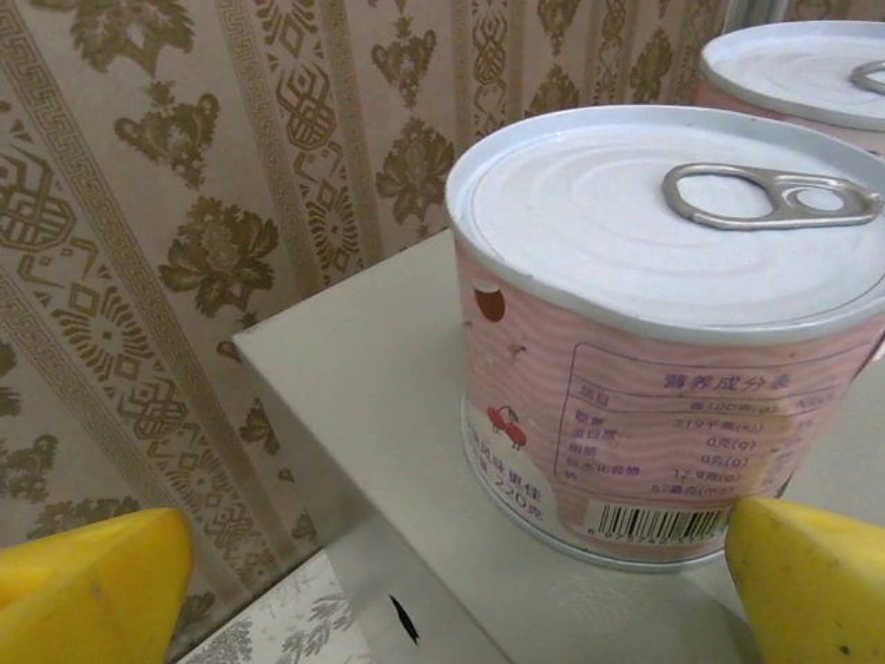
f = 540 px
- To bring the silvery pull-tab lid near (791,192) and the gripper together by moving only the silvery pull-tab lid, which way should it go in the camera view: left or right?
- Left
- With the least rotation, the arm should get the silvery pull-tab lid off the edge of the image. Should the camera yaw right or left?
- Left
